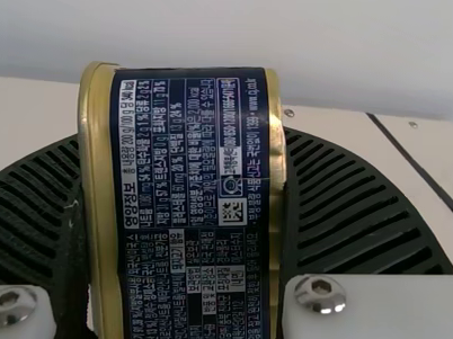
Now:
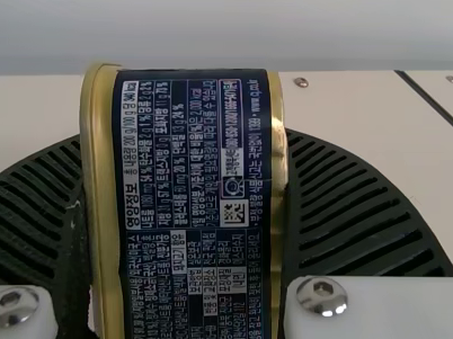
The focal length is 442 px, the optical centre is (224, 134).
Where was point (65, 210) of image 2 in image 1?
on the gripper
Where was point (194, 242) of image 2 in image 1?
moved
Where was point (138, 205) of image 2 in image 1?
moved
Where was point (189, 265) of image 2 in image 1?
moved
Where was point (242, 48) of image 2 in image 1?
hidden
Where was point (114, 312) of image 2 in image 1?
moved
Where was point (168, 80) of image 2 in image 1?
on the gripper
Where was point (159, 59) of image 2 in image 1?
hidden
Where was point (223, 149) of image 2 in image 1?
moved
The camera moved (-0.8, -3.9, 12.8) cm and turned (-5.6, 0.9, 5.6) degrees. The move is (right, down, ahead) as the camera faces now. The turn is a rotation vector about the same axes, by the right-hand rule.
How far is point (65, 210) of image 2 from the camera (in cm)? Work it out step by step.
Match in image 1: it moves with the camera, so can't triangulate
Depth: about 9.6 cm
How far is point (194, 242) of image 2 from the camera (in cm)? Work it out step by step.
Match in image 1: it moved, so can't triangulate
Depth: about 10.5 cm
